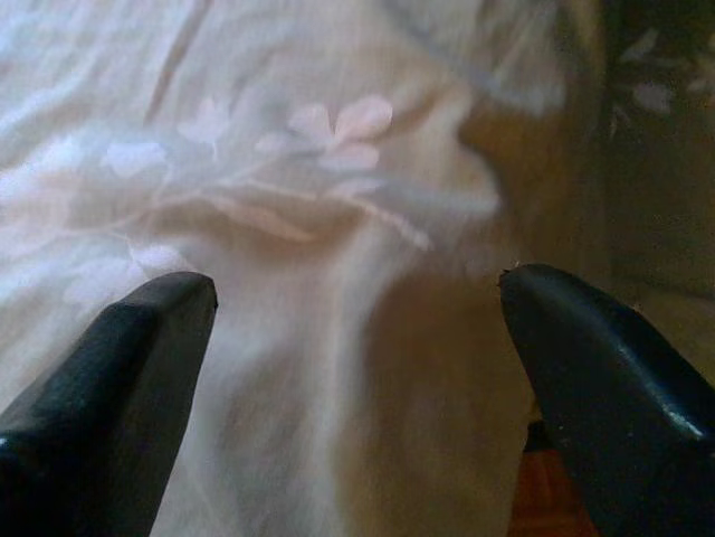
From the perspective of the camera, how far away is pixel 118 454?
6.0 centimetres

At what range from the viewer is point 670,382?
0.06 m

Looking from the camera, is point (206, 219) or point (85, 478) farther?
point (206, 219)

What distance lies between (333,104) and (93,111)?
0.10m

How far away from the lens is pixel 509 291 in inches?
3.95

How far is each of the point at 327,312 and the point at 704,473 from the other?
0.281 feet

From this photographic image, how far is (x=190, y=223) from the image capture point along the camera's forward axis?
5.79 inches

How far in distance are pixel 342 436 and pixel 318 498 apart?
0.61 inches

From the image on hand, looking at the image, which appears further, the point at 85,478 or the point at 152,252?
the point at 152,252

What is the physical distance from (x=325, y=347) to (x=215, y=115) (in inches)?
3.95

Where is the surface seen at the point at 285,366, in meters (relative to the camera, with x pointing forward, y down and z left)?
(0.120, 0.028, 0.019)

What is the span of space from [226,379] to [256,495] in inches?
1.17

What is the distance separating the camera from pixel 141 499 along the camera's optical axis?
0.07m

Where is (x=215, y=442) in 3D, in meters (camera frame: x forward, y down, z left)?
(0.115, 0.046, 0.036)

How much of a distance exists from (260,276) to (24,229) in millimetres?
95

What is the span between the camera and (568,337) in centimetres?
7.8

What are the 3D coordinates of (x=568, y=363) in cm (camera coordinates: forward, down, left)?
(7.8, 1.8, -3.7)

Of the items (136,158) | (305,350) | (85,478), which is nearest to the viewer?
(85,478)

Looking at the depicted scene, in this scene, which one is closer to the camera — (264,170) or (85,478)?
(85,478)

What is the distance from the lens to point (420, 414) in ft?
0.38

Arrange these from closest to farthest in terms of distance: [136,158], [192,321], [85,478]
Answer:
[85,478] < [192,321] < [136,158]

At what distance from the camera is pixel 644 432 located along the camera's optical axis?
0.201ft

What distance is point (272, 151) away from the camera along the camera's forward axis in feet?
0.50
